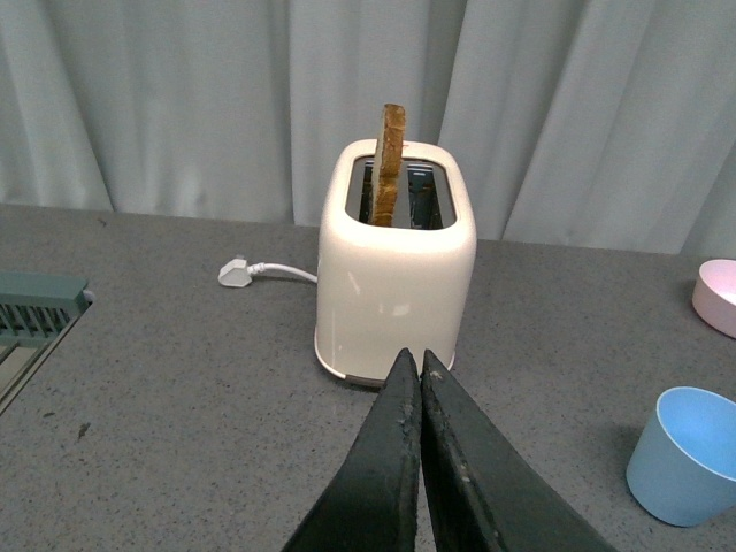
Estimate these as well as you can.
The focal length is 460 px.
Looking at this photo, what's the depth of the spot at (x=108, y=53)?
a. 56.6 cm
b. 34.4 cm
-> a.
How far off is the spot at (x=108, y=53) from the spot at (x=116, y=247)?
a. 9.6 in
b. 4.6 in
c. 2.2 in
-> a.
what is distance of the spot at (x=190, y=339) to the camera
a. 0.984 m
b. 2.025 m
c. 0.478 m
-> c.
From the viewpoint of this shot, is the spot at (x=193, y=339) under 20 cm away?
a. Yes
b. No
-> b.
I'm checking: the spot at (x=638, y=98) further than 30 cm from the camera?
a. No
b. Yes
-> b.
